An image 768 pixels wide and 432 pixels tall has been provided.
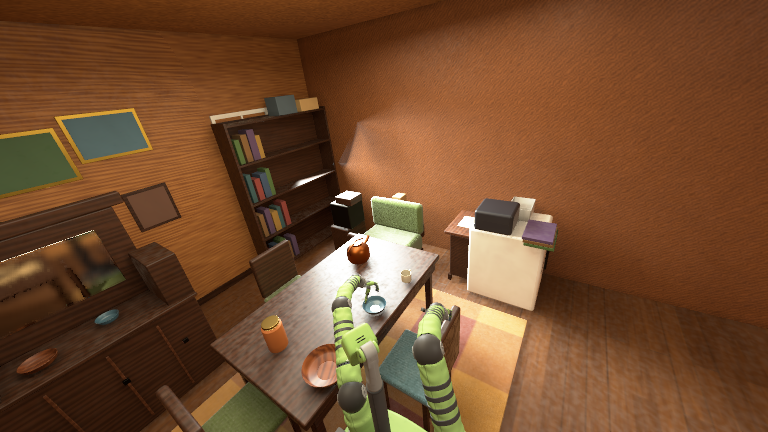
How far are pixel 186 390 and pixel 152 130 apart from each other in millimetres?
2500

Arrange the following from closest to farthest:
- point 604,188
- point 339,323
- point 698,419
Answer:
point 339,323 < point 698,419 < point 604,188

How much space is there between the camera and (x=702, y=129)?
214.9cm

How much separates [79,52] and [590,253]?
5.141 meters

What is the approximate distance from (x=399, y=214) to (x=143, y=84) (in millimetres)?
2996

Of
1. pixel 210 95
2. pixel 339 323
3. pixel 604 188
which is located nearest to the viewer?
pixel 339 323

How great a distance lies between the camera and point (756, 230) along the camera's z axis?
221.5cm

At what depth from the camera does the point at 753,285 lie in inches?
92.95

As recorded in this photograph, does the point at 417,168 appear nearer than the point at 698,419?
No

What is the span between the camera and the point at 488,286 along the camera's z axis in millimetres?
3003

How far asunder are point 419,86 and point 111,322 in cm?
361.1

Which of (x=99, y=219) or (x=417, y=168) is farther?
(x=417, y=168)

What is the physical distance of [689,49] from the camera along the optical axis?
6.626 ft

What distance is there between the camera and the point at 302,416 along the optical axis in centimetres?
144.4

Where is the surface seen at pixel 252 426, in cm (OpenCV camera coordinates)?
(-82.4, 132.0, 172.2)

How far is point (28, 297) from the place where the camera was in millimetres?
1861

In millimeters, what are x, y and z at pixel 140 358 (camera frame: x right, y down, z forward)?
(-1854, 1085, 2091)

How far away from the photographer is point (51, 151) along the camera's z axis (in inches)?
88.57

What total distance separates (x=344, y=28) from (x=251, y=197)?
2.426m

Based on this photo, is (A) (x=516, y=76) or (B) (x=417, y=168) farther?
(B) (x=417, y=168)

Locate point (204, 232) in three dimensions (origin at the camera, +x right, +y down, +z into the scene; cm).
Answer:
(-218.9, 20.1, 335.0)

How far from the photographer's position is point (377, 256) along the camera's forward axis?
8.846 feet

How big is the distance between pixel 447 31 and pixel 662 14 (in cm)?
167.0
